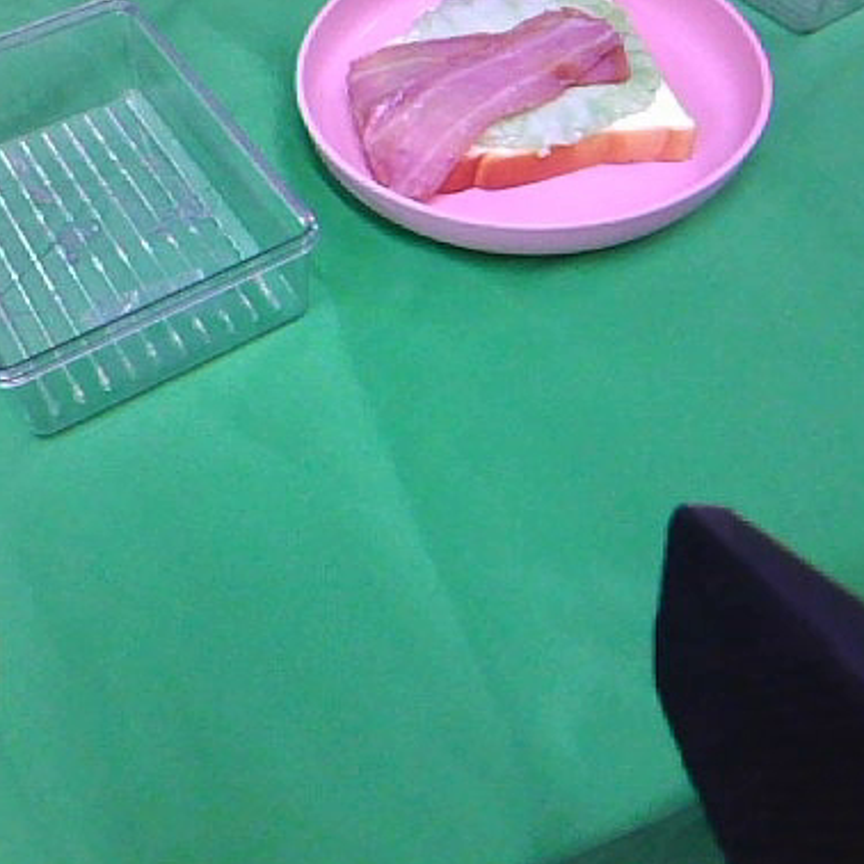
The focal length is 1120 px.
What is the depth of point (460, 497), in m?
0.404
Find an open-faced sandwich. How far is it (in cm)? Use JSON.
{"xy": [517, 83], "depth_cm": 50.3}
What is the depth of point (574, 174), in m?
0.502
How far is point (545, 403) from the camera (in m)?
0.428
